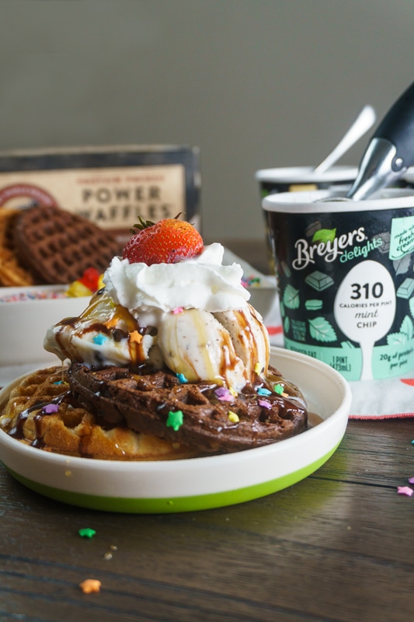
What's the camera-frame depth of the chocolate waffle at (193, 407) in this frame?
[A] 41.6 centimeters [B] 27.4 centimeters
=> A
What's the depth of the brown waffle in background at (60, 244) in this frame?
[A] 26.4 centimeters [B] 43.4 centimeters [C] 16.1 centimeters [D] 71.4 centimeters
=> D
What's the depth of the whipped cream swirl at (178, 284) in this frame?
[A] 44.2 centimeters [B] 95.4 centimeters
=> A
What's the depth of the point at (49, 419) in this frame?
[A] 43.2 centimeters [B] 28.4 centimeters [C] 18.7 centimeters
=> A
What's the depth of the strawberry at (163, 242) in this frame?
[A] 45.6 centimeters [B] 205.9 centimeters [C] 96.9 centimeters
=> A
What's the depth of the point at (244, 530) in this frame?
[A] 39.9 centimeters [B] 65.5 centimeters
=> A
